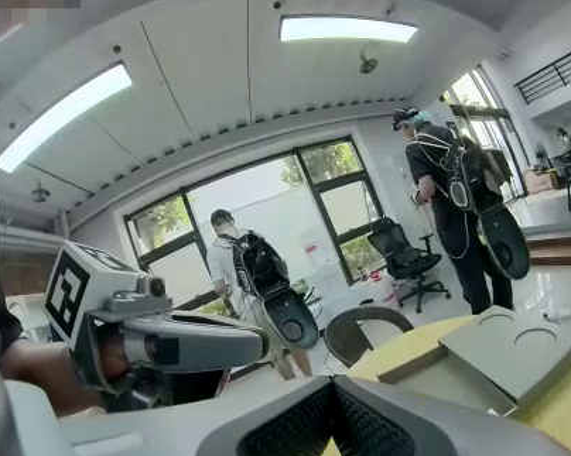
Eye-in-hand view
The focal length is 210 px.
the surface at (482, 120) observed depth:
3.84 m
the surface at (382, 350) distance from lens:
0.51 m
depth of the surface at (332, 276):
2.38 m
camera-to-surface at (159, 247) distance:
2.89 m
